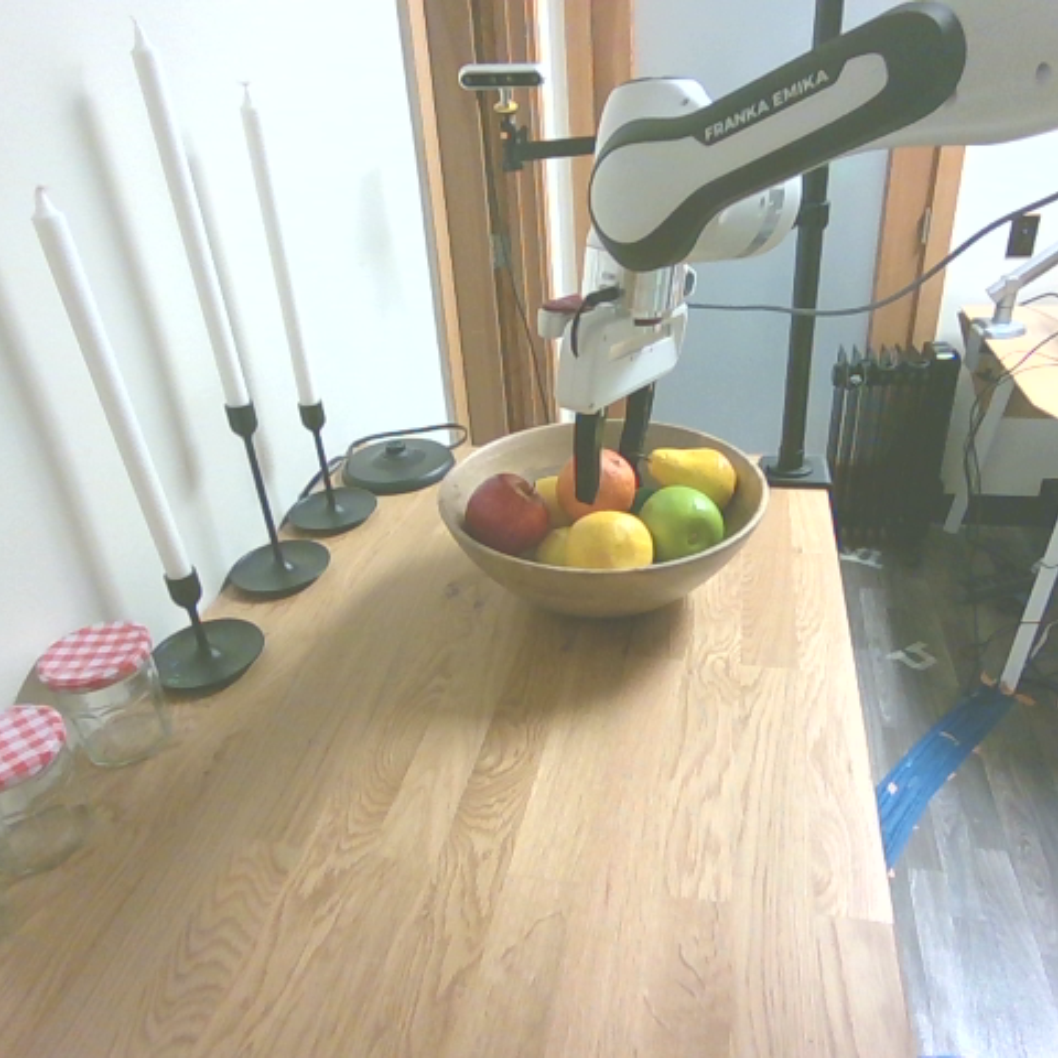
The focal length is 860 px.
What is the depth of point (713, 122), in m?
0.537
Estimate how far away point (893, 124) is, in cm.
48.5
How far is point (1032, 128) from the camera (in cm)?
49.4
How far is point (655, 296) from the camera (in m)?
0.723
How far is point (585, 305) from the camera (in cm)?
68.7
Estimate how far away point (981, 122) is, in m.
0.485
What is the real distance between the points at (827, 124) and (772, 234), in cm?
15.4
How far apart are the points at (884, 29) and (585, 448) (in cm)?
39.3
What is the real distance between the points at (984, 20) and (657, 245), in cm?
21.5
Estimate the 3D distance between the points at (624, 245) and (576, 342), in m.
0.109
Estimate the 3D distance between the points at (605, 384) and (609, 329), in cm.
4.7
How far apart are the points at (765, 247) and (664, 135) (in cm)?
14.7
